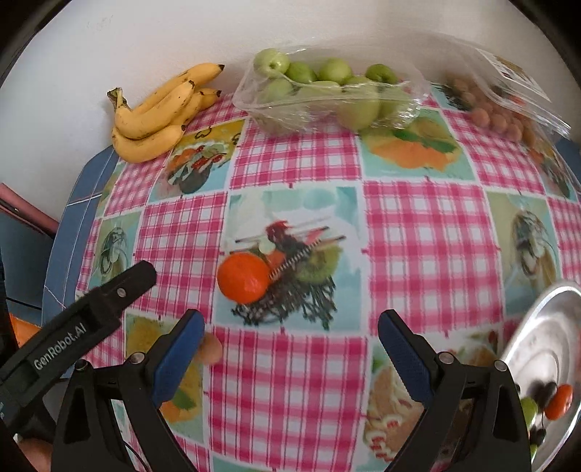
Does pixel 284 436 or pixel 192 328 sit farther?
pixel 284 436

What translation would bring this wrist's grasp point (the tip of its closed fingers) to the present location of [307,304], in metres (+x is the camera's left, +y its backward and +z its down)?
(-0.012, -0.028, 0.003)

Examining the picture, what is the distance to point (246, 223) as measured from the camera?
0.190 m

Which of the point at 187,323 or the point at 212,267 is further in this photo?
the point at 212,267

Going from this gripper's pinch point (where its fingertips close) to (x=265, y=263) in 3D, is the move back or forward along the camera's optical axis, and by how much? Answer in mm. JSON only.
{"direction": "forward", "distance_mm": 29}

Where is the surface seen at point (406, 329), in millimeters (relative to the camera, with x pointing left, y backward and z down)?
(-52, -85, 36)

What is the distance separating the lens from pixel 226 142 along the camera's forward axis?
9.27 inches

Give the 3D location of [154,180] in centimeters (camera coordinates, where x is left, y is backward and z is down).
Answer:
(17.9, -24.7, -9.2)

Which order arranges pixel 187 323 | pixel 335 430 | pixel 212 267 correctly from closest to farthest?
pixel 187 323 → pixel 335 430 → pixel 212 267

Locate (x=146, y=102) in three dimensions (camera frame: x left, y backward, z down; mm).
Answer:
(216, -231, -222)

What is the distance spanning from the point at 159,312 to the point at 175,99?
25.2cm

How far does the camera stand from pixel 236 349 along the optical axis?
15.8cm

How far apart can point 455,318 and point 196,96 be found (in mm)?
380

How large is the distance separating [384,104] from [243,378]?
0.253 metres

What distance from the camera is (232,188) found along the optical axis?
20.5 cm

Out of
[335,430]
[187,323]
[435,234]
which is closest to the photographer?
[187,323]

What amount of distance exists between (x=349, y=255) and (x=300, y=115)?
12.9cm

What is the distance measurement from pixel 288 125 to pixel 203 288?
167mm

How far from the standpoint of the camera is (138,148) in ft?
0.818

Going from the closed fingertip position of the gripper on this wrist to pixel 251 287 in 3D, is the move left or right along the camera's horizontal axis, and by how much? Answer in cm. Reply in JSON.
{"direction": "left", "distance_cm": 2.7}

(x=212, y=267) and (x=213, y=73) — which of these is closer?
(x=212, y=267)

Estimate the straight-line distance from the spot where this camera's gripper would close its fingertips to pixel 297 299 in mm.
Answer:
31

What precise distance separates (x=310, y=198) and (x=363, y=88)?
4.38 inches

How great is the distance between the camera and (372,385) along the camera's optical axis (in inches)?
5.01

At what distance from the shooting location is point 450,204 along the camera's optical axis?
0.151 metres

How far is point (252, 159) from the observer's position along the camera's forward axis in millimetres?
211

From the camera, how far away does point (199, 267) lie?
18.8 cm
